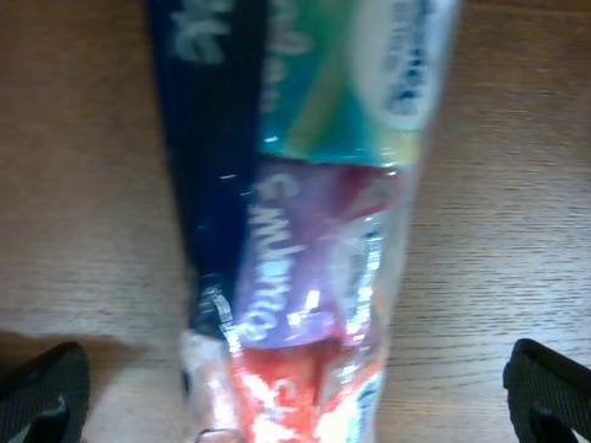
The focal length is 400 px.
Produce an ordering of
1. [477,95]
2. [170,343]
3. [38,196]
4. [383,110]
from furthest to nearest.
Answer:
1. [170,343]
2. [38,196]
3. [477,95]
4. [383,110]

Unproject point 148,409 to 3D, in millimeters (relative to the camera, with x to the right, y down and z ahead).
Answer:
(-77, 98, 211)

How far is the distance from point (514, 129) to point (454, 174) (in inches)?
1.02

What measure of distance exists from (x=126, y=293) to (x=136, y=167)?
0.060m

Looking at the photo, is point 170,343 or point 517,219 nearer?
point 517,219

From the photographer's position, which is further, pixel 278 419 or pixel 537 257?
pixel 537 257

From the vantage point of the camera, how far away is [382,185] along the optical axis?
3.65 inches

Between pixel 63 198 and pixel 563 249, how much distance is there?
207 mm

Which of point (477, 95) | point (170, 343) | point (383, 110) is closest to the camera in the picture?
point (383, 110)

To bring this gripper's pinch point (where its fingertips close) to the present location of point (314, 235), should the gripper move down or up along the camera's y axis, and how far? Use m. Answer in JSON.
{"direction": "up", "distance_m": 0.030}

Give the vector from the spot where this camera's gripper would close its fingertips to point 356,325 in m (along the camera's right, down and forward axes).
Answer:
(0.014, -0.005, 0.016)

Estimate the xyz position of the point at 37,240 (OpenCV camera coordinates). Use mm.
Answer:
(-109, 8, 172)

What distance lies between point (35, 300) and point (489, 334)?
210 millimetres

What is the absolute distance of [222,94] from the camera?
0.087 m

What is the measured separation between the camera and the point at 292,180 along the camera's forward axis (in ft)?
0.303

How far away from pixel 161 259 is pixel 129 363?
64mm

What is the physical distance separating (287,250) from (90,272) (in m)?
0.118

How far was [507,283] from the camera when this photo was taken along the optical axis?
17.1 cm

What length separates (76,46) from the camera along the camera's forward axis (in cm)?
14.0

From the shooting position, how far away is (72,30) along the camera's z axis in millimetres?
138

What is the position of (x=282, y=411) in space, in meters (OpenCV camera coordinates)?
(-0.004, 0.057, 0.120)

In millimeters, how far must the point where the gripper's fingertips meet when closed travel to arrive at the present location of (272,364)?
22

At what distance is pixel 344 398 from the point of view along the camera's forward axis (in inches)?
4.66

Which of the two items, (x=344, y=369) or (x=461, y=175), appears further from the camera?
(x=461, y=175)

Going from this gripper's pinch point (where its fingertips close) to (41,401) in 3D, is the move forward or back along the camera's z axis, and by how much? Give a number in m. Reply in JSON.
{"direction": "back", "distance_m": 0.027}

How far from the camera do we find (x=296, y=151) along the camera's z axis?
89 millimetres

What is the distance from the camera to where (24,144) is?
0.509 ft
